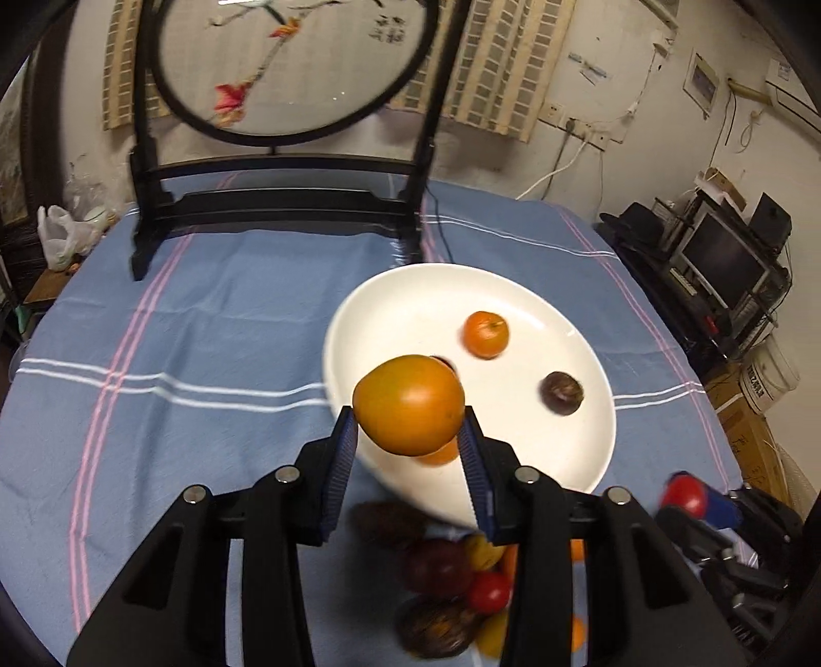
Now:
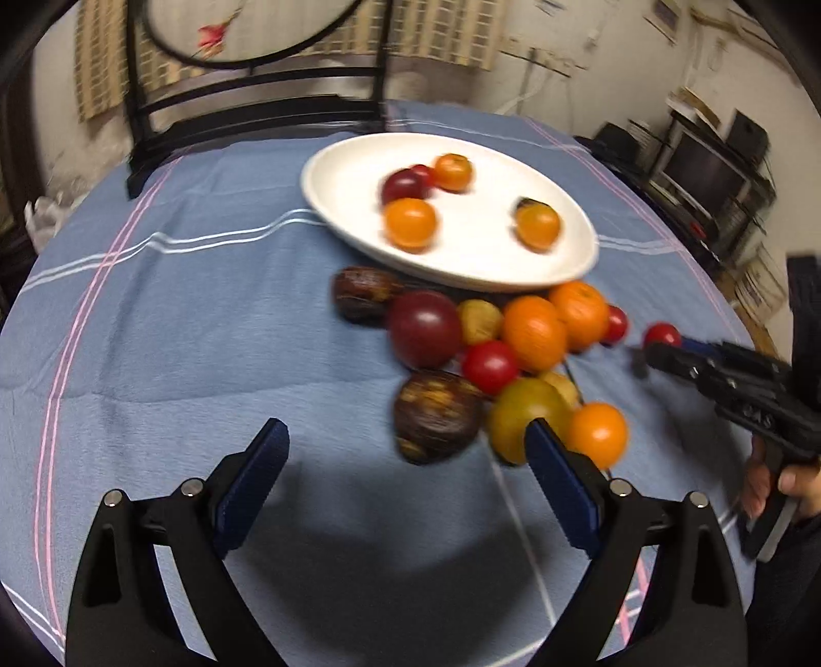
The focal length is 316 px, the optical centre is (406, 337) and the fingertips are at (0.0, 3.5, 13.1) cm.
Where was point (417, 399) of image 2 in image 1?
[425, 629]
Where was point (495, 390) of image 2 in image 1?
[489, 613]
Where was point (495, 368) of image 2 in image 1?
[492, 598]
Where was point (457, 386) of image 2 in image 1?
[459, 616]
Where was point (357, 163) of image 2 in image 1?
[384, 315]
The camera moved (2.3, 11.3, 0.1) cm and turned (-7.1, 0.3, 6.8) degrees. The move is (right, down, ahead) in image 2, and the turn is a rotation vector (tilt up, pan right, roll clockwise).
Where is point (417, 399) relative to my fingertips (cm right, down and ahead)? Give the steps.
Match in image 1: (425, 629)
Lens distortion: too large to triangulate
Depth by eye ≈ 13.5 cm
Right of the camera = (x − centre x) × depth / focal length = (417 − 406) × 13.5 / 316 = 0.5 cm
Down from the camera = (y − centre y) × depth / focal length = (399 − 337) × 13.5 / 316 = 2.6 cm
Offset = (right, down, depth) − fingertips = (0.5, 2.6, 13.5) − (0.0, 3.5, 13.1) = (0.5, -0.9, 0.4) cm
Would closing now pinch that exact spot? maybe
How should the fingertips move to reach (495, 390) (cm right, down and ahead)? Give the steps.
Match in image 1: (489, 613)
Lens distortion: too large to triangulate
Depth by eye ≈ 14.7 cm
Right of the camera ≈ 4.3 cm
Down from the camera ≈ 2.5 cm
Offset = (right, down, depth) − fingertips = (4.3, 2.5, 14.7) − (0.0, 3.5, 13.1) = (4.3, -1.0, 1.6) cm
Would closing now pinch that exact spot? no
